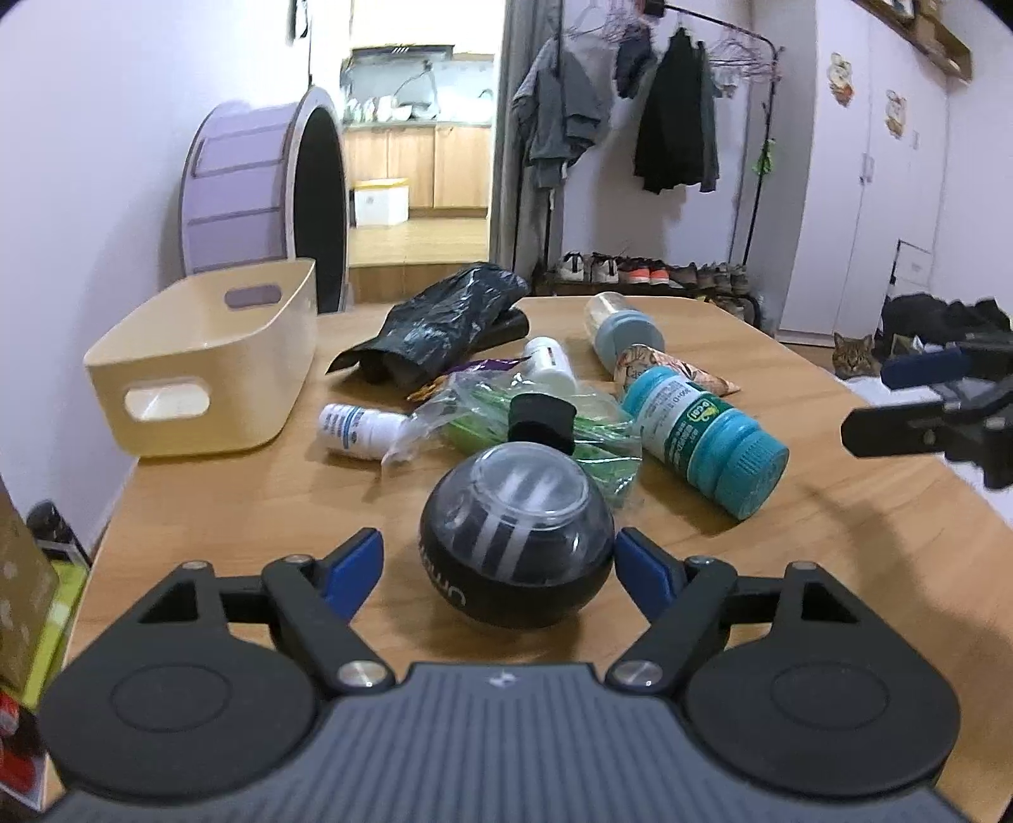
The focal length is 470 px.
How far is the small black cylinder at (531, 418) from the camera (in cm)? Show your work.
Real size ≈ 2.9 cm
Opposite edges: (507, 413), (573, 428)
Apparent size = √((573 - 507)² + (428 - 413)²) = 68 px
Depth = focal length · real size / apparent size = 470 · 2.9 / 68 = 20.0 cm
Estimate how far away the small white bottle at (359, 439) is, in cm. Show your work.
Real size ≈ 2.6 cm
Opposite edges: (357, 458), (365, 407)
Apparent size = √((365 - 357)² + (458 - 407)²) = 52 px
Depth = focal length · real size / apparent size = 470 · 2.6 / 52 = 23.5 cm
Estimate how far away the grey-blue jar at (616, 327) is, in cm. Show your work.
Real size ≈ 4.5 cm
Opposite edges: (590, 340), (646, 314)
Apparent size = √((646 - 590)² + (340 - 314)²) = 62 px
Depth = focal length · real size / apparent size = 470 · 4.5 / 62 = 34.1 cm
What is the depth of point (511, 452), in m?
0.156
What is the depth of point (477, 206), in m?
3.138
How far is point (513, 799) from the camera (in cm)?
4.0
